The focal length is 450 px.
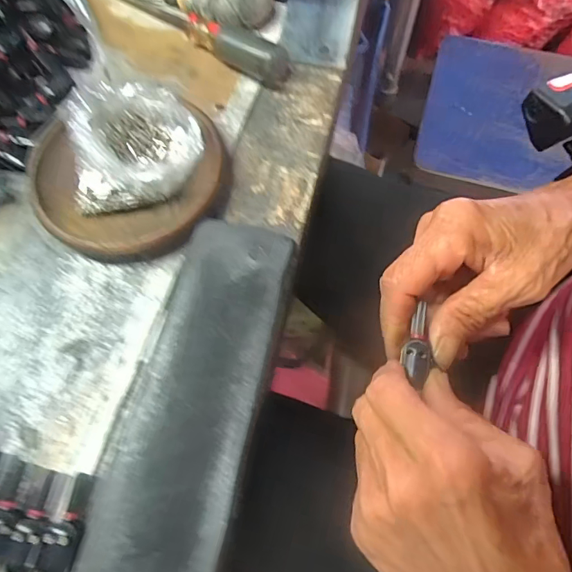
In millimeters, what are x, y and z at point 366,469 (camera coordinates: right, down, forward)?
(34, 77, 186)

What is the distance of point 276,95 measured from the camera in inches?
12.30

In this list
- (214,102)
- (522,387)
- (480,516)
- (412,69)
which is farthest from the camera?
(412,69)

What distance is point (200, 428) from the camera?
216 millimetres

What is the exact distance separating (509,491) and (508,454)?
0.020 meters

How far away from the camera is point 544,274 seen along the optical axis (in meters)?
0.200

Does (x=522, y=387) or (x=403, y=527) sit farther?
(x=522, y=387)

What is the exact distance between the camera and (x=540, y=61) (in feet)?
3.268

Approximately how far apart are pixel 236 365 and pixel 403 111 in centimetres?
94.2

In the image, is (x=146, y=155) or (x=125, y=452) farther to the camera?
(x=146, y=155)

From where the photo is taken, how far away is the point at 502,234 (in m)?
0.201

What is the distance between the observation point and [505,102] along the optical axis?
95.7 cm

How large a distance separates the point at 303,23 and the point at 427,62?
0.984m

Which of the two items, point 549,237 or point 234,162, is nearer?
point 549,237

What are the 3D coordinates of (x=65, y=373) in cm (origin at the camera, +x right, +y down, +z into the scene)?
(-11.9, 4.7, 24.2)

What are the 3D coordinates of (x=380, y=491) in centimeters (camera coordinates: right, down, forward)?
(3.7, 8.1, 17.5)

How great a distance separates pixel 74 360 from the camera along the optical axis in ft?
0.801

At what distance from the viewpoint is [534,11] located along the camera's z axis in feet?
3.324

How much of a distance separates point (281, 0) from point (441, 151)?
672 mm

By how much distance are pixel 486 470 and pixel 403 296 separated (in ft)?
0.271

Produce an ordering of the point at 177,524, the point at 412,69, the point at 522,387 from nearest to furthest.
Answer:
the point at 177,524 < the point at 522,387 < the point at 412,69

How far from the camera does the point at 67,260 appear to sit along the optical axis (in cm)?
26.6

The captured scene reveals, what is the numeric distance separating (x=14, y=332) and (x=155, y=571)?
14.8 cm
